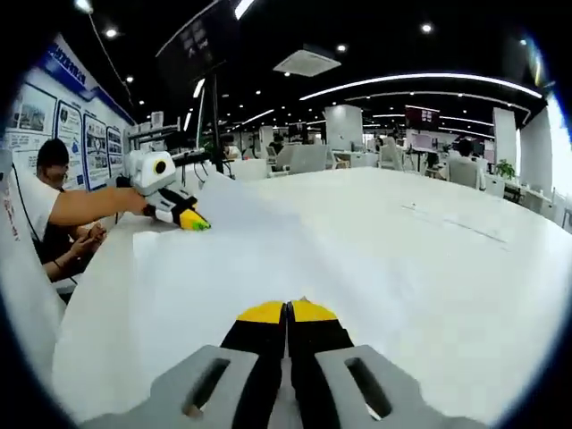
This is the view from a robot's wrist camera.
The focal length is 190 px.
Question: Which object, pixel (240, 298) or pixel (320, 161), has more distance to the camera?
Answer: Pixel (320, 161)

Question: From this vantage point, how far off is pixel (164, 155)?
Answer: 25.7cm

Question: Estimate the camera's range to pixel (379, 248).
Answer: 20.2cm

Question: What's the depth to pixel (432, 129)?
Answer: 197.9cm

